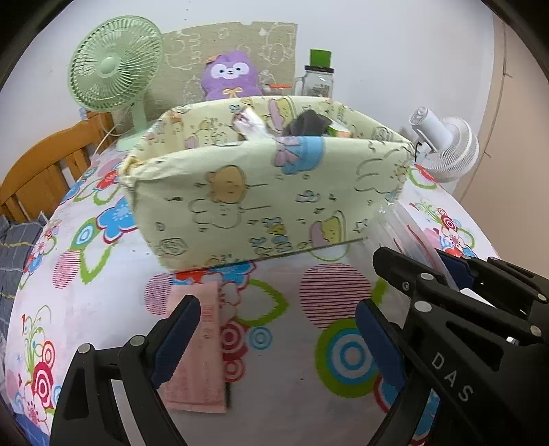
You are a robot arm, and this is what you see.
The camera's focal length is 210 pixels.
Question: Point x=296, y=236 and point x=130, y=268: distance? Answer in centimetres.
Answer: ~15.2 centimetres

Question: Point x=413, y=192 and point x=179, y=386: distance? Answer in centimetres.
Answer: ~34.1 centimetres

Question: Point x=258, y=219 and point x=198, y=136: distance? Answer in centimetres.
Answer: ~15.2 centimetres

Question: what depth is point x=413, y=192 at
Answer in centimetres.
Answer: ~25.3 centimetres

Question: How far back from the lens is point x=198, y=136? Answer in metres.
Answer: ~0.208 metres

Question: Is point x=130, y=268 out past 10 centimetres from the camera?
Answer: Yes

